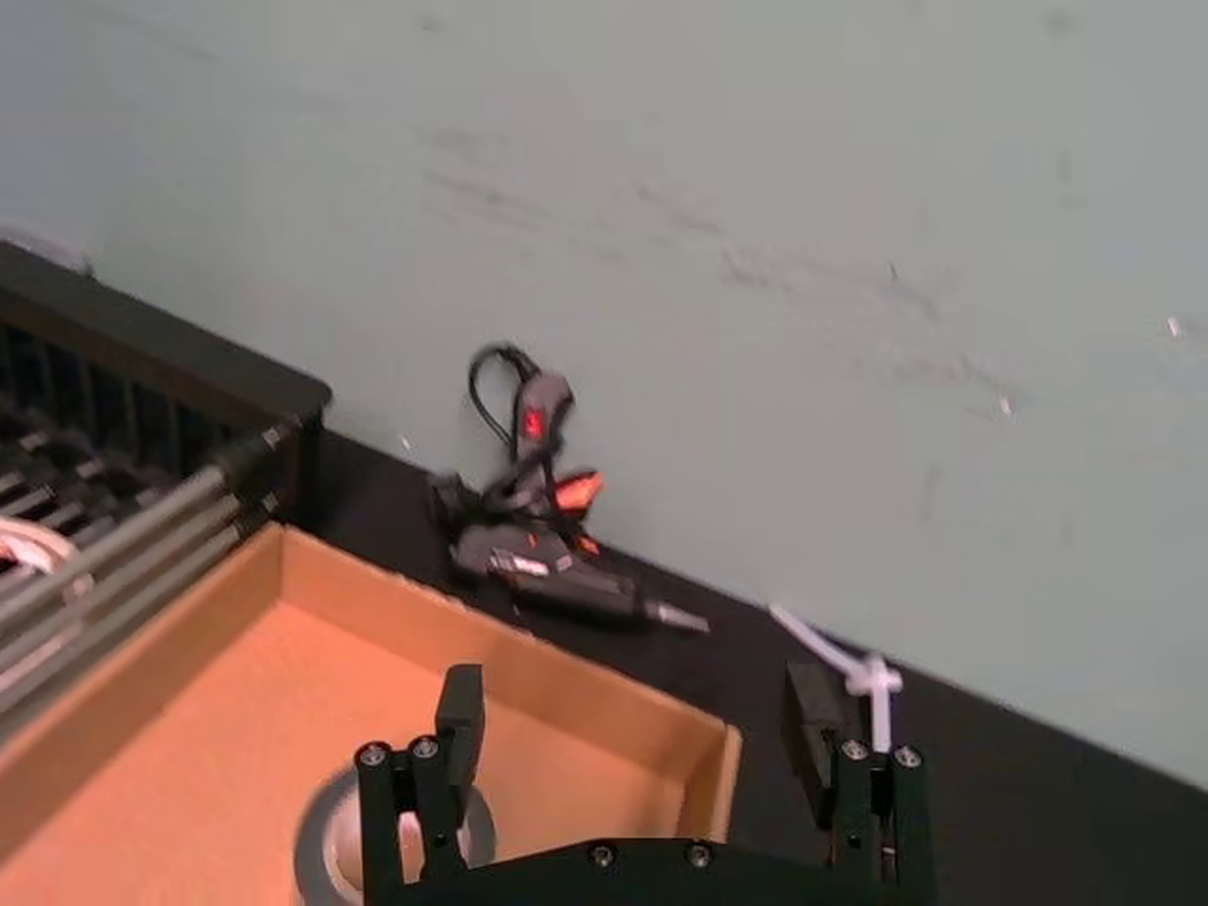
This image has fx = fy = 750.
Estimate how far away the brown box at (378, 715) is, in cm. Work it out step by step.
Actual size ~ 21.3 cm
Opposite edges: (44, 715), (704, 715)
Size in the image = 704 - 44 = 660 px
Depth = focal length * actual size / size in the image = 750 * 21.3 / 660 = 24.2 cm
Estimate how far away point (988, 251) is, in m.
0.28
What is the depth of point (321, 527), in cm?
36.6
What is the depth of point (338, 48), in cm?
32.2
